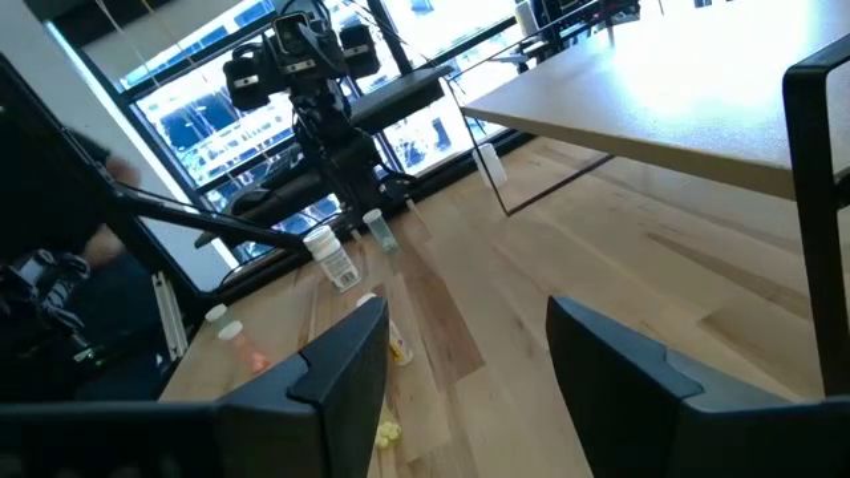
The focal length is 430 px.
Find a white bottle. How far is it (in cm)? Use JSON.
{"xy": [323, 244], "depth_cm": 55.2}
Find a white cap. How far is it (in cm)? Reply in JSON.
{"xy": [217, 312], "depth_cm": 55.9}
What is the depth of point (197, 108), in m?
3.216
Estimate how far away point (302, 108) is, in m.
0.596
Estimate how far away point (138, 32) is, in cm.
293.6
